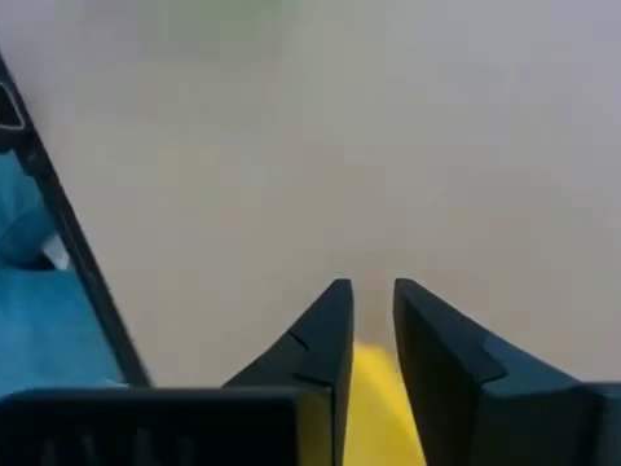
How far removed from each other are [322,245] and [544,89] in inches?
5.46

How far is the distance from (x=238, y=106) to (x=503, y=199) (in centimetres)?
16.2

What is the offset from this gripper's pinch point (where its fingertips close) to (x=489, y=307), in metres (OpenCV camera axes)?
(0.073, 0.019, 0.100)

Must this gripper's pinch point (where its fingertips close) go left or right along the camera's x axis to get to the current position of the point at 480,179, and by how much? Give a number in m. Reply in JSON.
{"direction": "right", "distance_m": 0.068}

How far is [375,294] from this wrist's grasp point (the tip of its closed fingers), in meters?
0.123

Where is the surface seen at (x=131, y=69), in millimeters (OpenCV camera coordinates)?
(-119, -109, 290)

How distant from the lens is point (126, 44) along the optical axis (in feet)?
0.955

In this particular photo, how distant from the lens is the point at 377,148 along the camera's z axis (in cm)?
22.8

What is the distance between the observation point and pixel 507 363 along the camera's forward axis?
0.202 ft

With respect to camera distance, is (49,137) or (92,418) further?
(49,137)

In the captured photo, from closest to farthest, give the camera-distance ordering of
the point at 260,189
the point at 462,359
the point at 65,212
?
the point at 462,359 < the point at 260,189 < the point at 65,212

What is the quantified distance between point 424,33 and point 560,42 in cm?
6.7

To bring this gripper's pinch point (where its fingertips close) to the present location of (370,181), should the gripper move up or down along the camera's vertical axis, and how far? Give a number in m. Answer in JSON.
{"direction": "up", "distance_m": 0.047}

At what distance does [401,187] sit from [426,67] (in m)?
0.064

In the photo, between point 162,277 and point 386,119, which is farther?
point 162,277

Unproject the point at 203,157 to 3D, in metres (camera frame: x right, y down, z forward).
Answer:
(-0.066, -0.047, 0.269)

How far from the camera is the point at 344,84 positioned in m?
0.235

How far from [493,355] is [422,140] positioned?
0.172m

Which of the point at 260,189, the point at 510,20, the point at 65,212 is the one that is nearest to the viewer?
the point at 510,20

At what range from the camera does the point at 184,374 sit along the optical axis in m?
0.275

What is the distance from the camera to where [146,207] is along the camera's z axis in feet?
0.938

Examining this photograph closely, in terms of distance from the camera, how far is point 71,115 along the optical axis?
1.016 ft

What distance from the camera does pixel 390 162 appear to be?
0.225m

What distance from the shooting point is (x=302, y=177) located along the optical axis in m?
0.244

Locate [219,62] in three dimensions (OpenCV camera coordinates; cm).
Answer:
(-5.6, -10.5, 26.5)

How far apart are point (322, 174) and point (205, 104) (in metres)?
0.091

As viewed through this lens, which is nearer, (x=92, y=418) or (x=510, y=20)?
(x=92, y=418)
